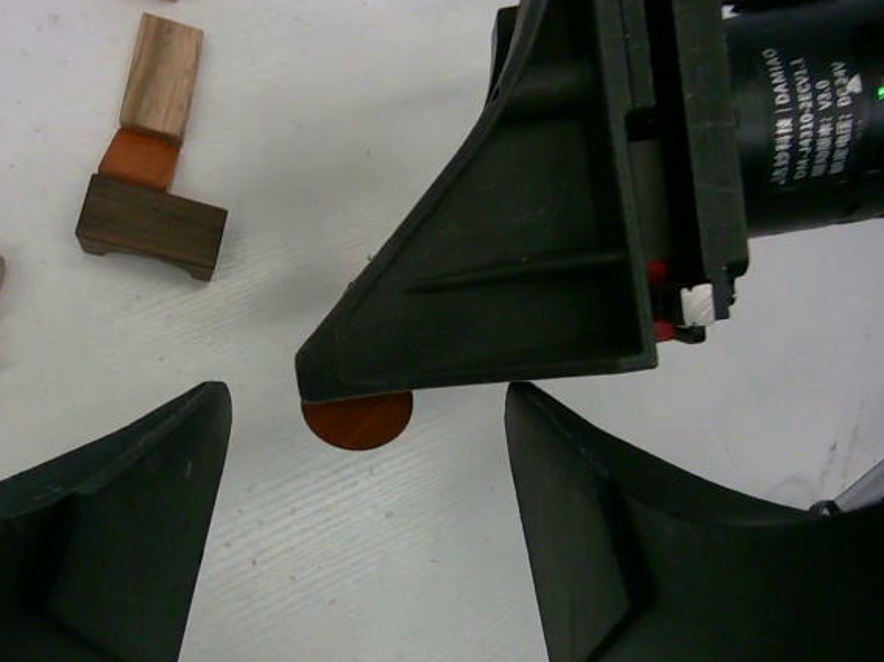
Q: the dark brown block at x=130, y=218 less than 100 millimetres from the end effector fingertips
A: no
